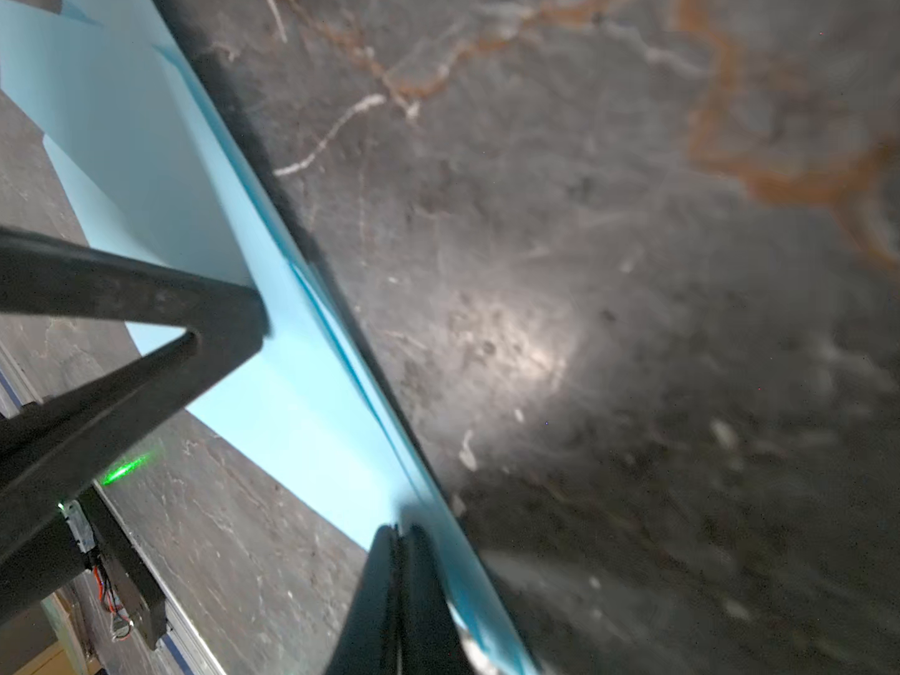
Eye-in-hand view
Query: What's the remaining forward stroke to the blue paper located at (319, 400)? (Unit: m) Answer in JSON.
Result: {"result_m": 0.019}
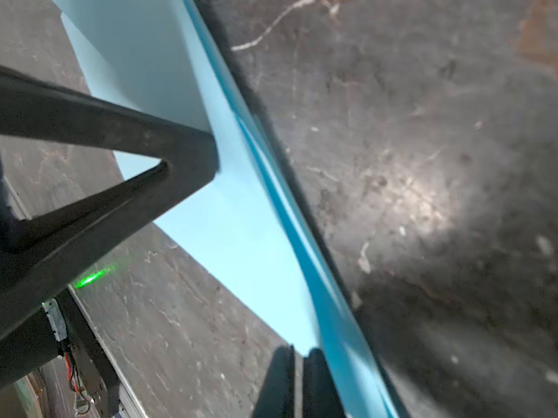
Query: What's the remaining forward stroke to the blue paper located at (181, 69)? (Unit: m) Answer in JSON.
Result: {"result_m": 0.061}
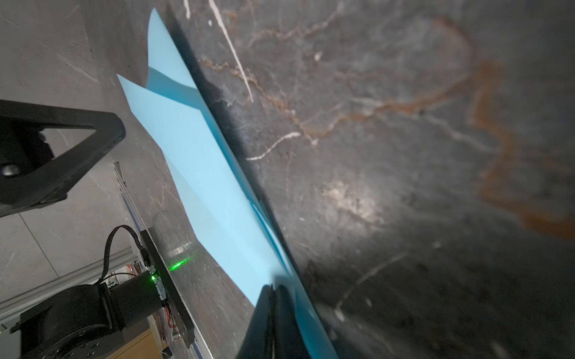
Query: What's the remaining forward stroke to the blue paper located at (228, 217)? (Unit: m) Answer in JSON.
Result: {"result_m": 0.027}
